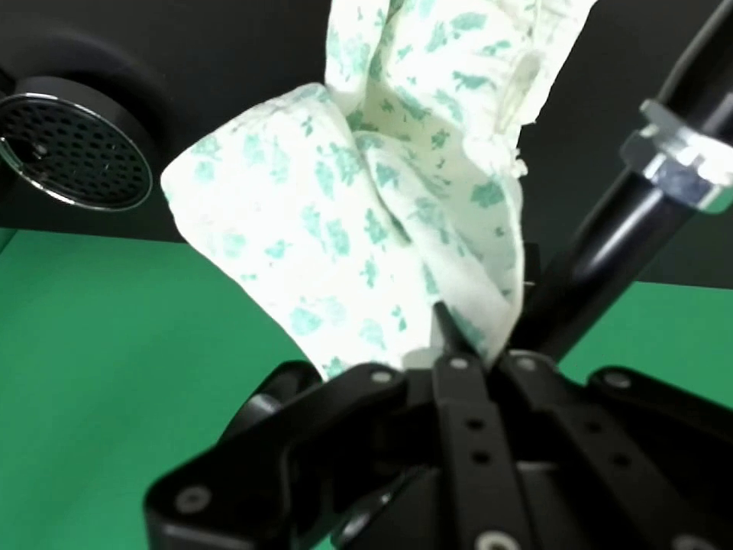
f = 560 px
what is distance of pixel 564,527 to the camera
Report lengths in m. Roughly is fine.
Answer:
0.08 metres or so.
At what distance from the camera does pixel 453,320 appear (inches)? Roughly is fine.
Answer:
About 6 inches from the camera.
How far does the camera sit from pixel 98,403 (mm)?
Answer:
Pixel 98,403 sits about 554 millimetres away.
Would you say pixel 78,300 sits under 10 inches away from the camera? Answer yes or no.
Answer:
No.
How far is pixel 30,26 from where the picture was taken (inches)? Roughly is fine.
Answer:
12 inches or so.
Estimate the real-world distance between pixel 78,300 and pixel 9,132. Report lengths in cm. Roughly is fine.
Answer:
Somewhere around 35 centimetres.
